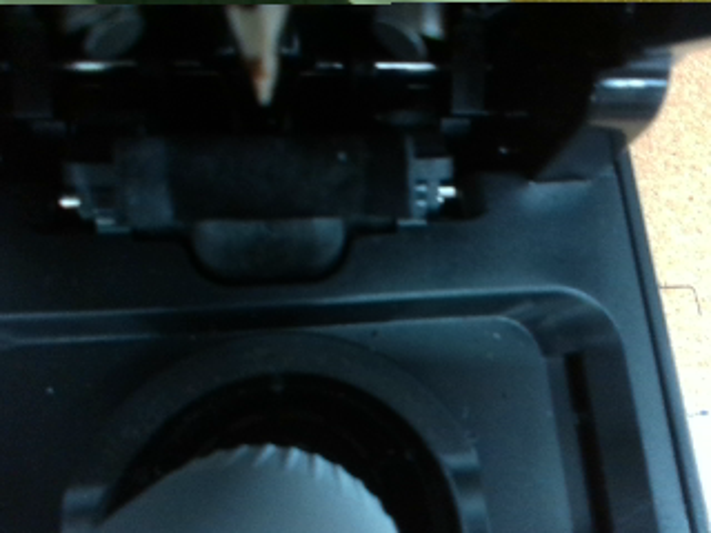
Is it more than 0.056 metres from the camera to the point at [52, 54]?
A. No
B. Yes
B. Yes

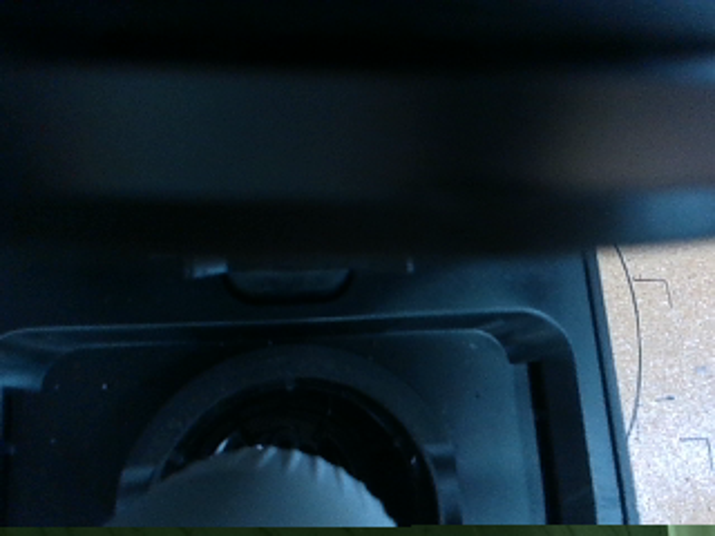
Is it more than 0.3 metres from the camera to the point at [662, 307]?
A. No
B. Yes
B. Yes

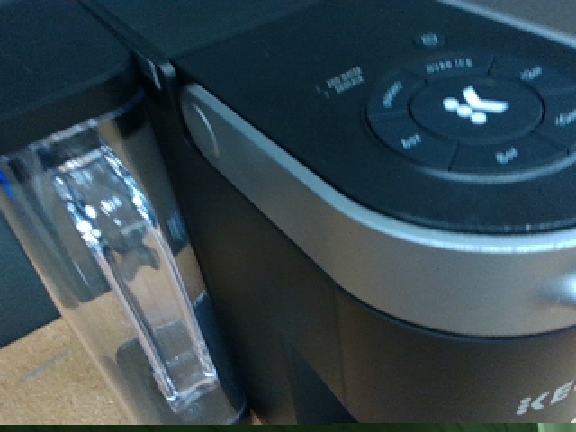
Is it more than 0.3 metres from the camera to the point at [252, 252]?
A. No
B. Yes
A. No

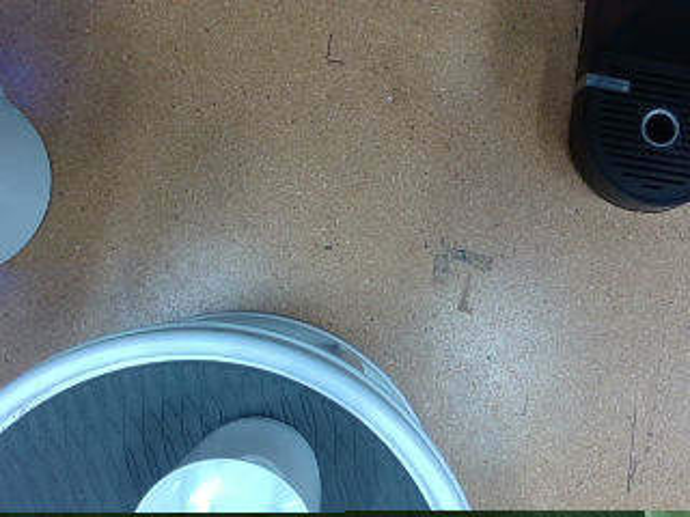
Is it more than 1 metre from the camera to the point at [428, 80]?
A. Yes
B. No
B. No

